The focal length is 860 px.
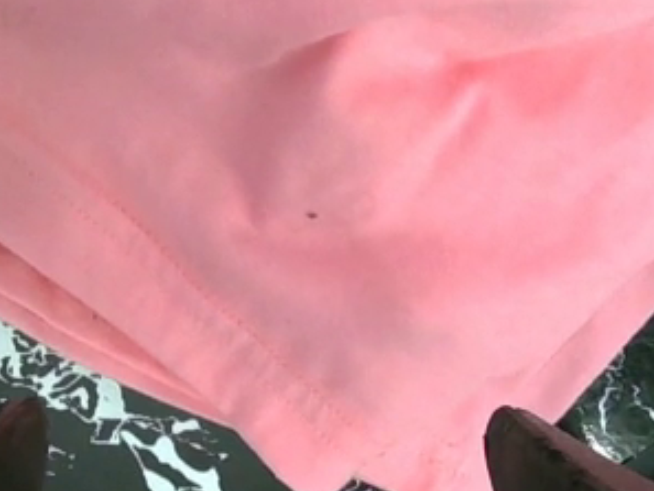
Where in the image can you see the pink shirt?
(452, 111)

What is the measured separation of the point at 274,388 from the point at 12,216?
70 millimetres

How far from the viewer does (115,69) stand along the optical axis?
0.570ft

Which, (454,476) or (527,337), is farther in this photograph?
(454,476)

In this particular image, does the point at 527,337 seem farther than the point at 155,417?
No

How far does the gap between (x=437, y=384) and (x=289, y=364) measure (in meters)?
0.035

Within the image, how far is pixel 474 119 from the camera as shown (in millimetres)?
183

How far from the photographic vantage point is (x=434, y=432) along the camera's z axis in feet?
0.720

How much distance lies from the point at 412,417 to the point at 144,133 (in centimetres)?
9.1

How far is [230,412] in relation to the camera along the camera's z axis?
7.94 inches

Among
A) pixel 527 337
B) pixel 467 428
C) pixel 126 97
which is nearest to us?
pixel 126 97

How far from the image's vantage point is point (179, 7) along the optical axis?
0.534 ft

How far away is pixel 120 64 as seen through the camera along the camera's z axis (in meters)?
0.173

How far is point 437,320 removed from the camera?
194 mm

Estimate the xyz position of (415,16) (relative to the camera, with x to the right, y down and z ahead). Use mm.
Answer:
(16, -42, 163)

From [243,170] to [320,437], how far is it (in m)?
0.066

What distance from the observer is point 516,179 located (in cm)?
18.8

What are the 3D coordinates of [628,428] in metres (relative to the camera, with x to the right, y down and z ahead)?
(0.082, 0.050, 0.236)
